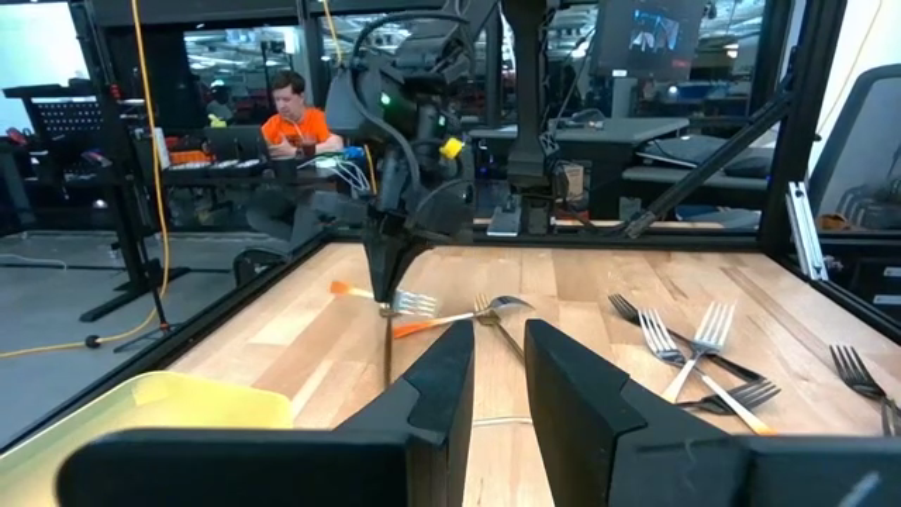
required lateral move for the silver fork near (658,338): Right
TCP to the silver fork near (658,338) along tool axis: 30.9 centimeters
